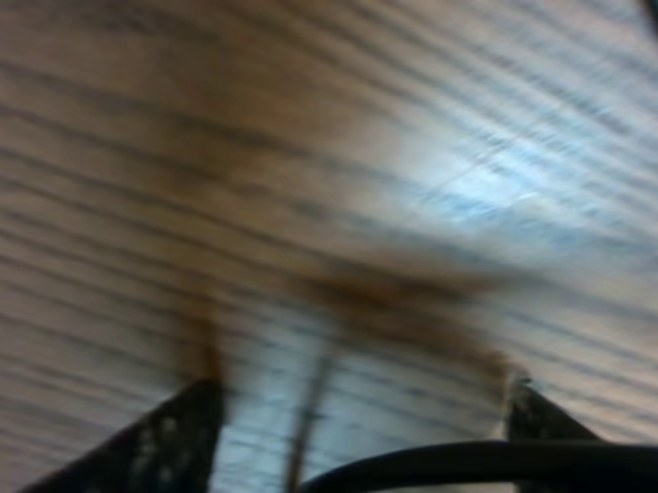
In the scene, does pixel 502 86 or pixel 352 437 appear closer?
pixel 502 86

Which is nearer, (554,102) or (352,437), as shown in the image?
(554,102)

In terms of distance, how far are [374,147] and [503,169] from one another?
26 mm

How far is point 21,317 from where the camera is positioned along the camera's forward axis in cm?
9.6

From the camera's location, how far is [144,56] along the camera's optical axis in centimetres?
8.2

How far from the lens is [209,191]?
0.288 ft

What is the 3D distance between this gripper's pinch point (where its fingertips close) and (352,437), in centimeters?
1.2

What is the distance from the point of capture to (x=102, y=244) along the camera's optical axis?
9.1 centimetres

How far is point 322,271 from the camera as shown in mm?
91

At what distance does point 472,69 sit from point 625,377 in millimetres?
77

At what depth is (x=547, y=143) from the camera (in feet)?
0.271

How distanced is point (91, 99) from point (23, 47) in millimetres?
13

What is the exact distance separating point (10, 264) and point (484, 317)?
0.317 feet

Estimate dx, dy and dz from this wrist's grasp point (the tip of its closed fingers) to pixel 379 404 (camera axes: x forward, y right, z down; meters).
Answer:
(0.004, 0.004, 0.002)

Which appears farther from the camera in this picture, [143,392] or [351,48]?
[143,392]

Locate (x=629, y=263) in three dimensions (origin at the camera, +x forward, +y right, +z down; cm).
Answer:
(8.8, 6.4, 0.4)

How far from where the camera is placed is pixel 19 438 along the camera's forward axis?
0.104 metres

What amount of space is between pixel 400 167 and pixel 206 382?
0.058 meters

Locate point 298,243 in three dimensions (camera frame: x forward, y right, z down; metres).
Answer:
(0.090, -0.006, -0.001)

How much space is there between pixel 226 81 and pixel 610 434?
0.377ft

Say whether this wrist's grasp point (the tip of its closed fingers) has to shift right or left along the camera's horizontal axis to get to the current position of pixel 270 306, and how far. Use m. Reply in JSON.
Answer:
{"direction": "left", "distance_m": 0.020}

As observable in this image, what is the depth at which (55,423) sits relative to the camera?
0.337 feet

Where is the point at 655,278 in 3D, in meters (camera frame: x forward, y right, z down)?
(0.089, 0.070, 0.007)

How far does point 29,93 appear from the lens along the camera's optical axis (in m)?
0.084
